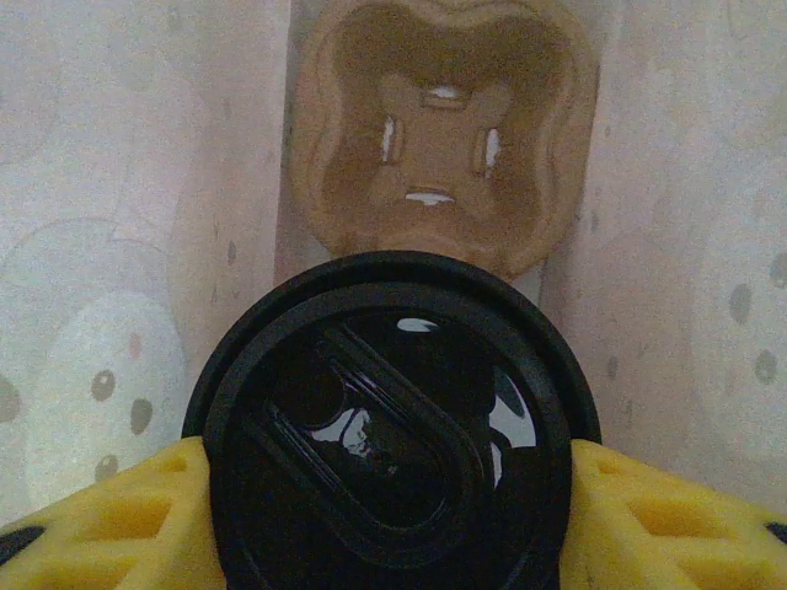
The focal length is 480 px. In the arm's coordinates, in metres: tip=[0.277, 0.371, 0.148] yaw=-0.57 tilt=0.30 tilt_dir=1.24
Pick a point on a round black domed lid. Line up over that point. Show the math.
Round black domed lid: pixel (389, 411)
Where the gripper would land: (400, 471)
Offset right in the image ≈ -0.001 m
Offset up in the image ≈ 0.013 m
Image right, in the arm's axes = (cos(yaw), sin(yaw)) = (cos(-0.57), sin(-0.57)) = (0.842, -0.540)
Image up, in the arm's axes = (-sin(yaw), cos(yaw)) = (0.540, 0.842)
Move = offset right · image right + offset up · image up = -0.001 · (0.842, -0.540) + 0.013 · (0.540, 0.842) = (0.006, 0.011) m
New position = tip + move = (0.277, 0.371) + (0.006, 0.011) = (0.283, 0.382) m
Distance to move = √(0.006² + 0.011²) = 0.013 m
Lined up already (within 0.02 m)? 0.013 < 0.02, so yes
